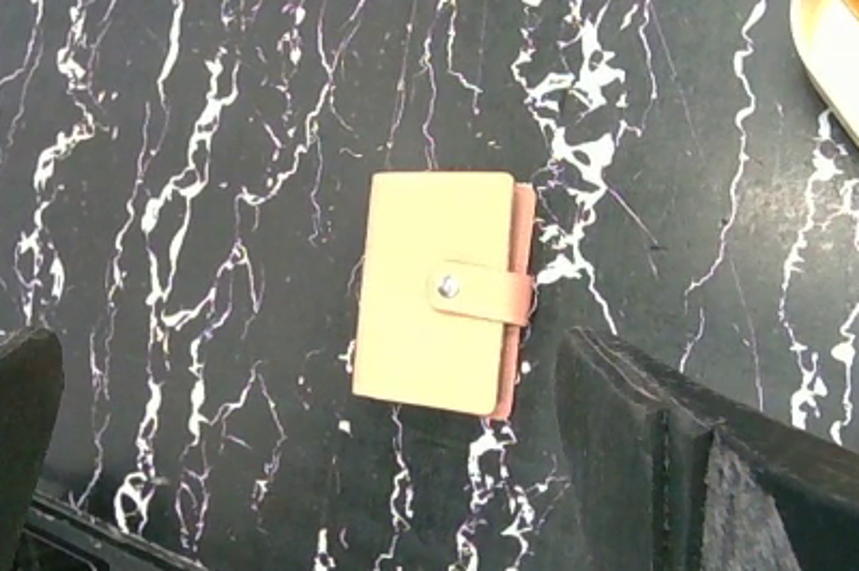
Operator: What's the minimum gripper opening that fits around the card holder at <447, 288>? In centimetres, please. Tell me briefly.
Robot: 8.0cm wide.
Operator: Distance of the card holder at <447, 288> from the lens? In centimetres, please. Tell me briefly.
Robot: Approximately 37.0cm.
